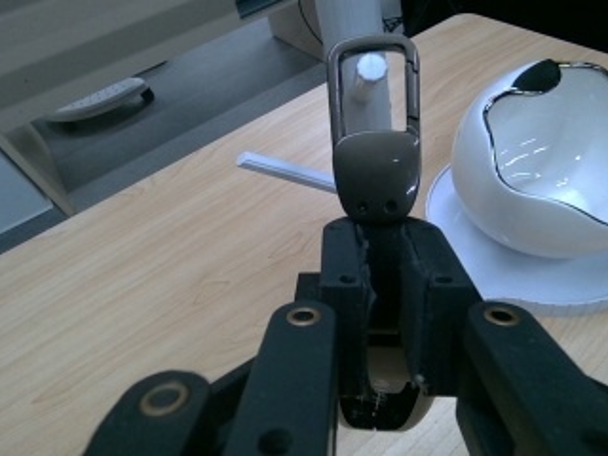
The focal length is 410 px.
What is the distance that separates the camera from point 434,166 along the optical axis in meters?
0.379

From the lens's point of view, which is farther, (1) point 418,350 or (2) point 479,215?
(2) point 479,215

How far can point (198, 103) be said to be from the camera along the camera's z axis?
1.754 meters

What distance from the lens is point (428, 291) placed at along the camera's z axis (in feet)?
0.257

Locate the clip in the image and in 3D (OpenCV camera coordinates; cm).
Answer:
[373, 143], at (1.7, -2.1, 10.1)

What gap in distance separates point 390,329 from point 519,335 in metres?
0.038

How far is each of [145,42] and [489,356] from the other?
4.879 ft

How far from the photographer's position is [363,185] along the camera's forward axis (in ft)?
0.346

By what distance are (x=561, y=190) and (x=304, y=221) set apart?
208mm

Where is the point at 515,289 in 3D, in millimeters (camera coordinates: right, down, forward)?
(142, 41, 265)

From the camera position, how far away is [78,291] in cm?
36.9

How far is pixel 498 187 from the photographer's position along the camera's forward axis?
0.230m

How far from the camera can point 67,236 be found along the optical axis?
16.63 inches

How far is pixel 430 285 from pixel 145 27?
1461 millimetres

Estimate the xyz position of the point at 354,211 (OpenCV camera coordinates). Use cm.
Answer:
(1.4, -0.4, 11.0)

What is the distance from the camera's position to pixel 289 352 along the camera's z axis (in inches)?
2.54

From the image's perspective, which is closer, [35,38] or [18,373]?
[18,373]

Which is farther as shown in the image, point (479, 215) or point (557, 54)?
point (557, 54)
